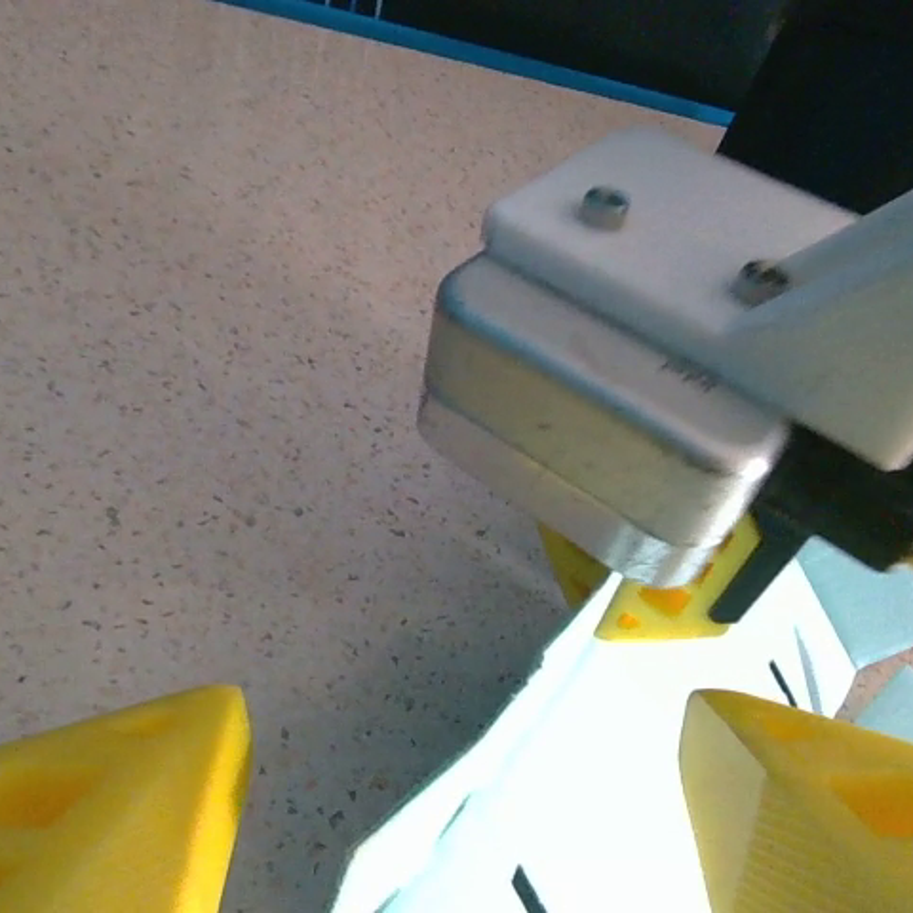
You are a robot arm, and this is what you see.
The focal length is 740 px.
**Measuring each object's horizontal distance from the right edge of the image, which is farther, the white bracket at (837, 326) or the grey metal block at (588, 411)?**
the grey metal block

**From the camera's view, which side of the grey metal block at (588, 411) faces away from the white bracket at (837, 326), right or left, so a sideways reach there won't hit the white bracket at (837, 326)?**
left

